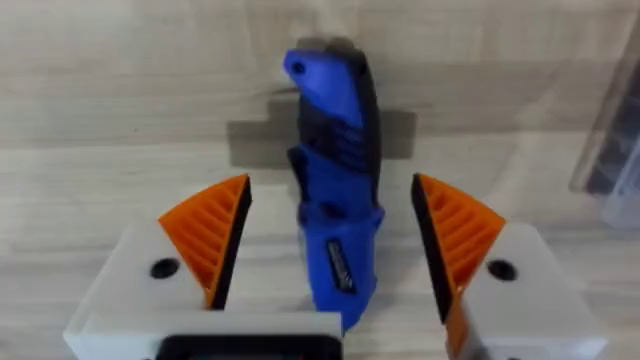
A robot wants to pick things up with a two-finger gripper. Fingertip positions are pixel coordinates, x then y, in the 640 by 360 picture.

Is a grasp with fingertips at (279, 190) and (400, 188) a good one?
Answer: Yes

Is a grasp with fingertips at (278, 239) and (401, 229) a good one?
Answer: Yes

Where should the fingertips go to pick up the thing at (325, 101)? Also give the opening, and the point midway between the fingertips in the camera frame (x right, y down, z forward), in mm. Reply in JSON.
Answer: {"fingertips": [[282, 203], [397, 192]], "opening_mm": 79, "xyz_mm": [10, 16, 252]}

